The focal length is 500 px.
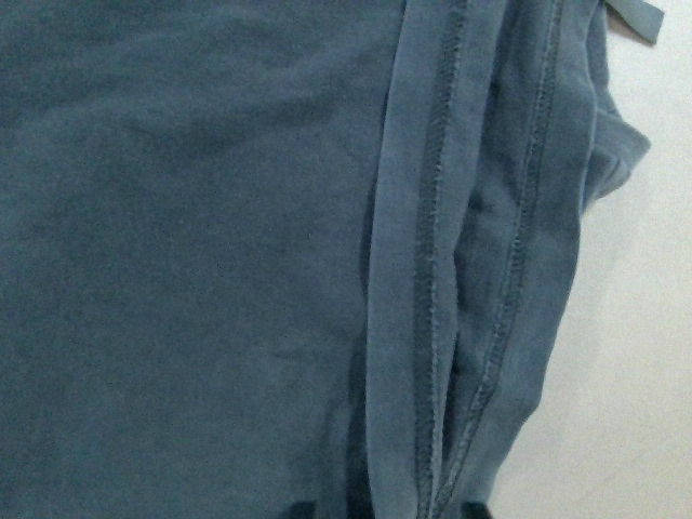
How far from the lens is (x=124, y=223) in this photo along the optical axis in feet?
0.526

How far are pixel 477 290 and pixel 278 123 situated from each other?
0.089 meters

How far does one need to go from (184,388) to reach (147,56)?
0.362 feet

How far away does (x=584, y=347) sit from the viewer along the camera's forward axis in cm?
18.8

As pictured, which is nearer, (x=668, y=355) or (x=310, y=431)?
(x=310, y=431)

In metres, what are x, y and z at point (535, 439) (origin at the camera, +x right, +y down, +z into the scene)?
(0.068, 0.066, 0.181)

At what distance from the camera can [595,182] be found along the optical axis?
17.6 centimetres

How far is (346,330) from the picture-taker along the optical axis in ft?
0.549

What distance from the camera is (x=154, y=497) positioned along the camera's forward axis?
151 mm

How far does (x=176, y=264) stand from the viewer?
0.529ft

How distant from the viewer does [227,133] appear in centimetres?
17.0

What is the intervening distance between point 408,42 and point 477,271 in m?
0.086

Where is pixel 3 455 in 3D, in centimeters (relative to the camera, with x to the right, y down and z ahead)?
(-10.2, 5.9, 14.7)

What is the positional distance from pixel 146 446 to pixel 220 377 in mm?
29

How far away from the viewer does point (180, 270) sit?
6.35 inches

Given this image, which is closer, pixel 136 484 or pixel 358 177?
pixel 136 484

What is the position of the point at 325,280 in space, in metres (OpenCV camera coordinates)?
(-0.007, 0.008, 0.168)

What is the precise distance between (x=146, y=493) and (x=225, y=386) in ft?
0.126

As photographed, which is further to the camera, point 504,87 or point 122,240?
point 504,87

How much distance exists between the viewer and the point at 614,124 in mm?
181

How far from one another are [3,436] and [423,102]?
0.171 meters
